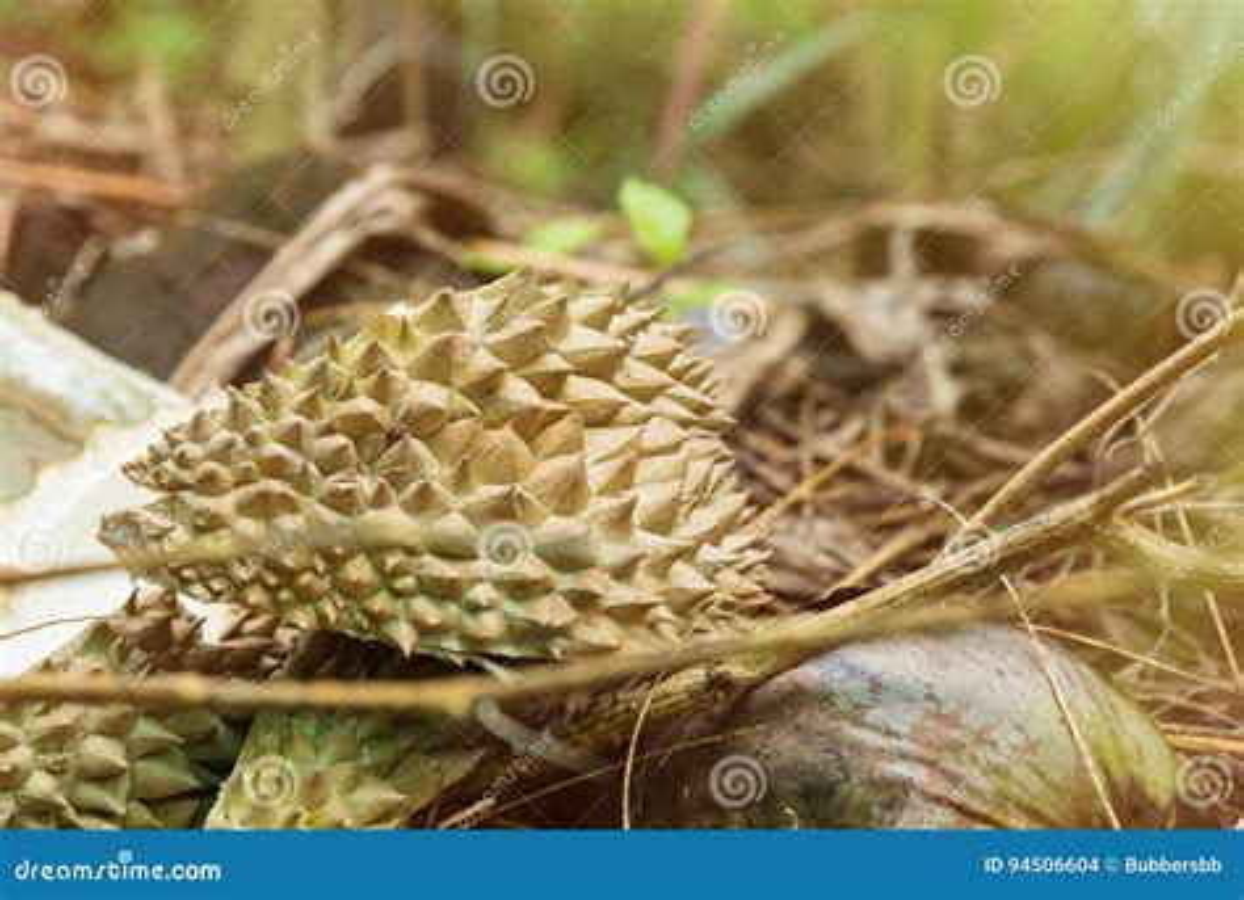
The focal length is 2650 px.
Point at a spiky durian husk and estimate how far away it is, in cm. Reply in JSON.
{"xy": [468, 484], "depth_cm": 77.9}
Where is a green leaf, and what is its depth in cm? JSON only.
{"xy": [654, 219], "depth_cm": 106.3}
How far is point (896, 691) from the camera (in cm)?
80.7
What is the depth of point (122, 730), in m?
0.798
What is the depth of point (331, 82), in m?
1.124
